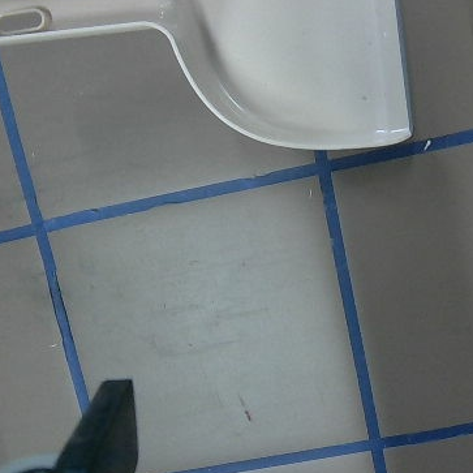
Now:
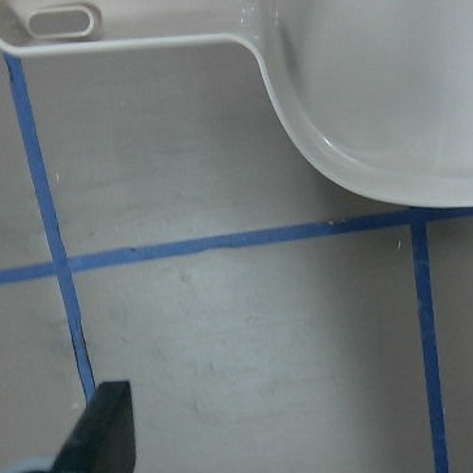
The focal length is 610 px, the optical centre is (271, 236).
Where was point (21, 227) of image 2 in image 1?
[6, 197]
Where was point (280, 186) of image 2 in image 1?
[210, 150]
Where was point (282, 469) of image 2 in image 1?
[230, 394]
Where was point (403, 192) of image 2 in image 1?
[302, 143]
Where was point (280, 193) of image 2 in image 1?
[210, 155]
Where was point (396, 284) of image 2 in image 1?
[311, 226]
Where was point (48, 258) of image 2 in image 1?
[28, 222]
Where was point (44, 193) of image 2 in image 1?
[23, 167]
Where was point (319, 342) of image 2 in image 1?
[252, 279]
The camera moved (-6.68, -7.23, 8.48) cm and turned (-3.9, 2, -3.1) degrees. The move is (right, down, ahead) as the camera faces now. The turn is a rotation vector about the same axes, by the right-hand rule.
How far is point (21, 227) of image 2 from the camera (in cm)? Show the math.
In image 1: (6, 197)
Lens distortion: small
Without the rotation = (6, 197) rotated by (3.9, -2, 3.1) degrees = (-18, 139)
Shift in y = 139 − 227 = -88 px
Pixels from centre = 139 − 236 = -97 px
Depth = (focal length × move down − pixels from centre × move ahead) / shift = (610 × (-7.23) − (-97) × 8.48) / (-88) = (-4410.3 − (-822.56)) / (-88) = -3587.74 / (-88) = 40.8 cm
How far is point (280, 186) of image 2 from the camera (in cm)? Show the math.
In image 1: (210, 150)
Lens distortion: small
Without the rotation = (210, 150) rotated by (3.9, -2, 3.1) degrees = (193, 103)
Shift in x = 193 − 280 = -87 px
Pixels from centre = 193 − 271 = -78 px
Depth = (focal length × move right − pixels from centre × move ahead) / shift = (610 × (-6.68) − (-78) × 8.48) / (-87) = (-4074.8 − (-661.44)) / (-87) = -3413.36 / (-87) = 39.2 cm
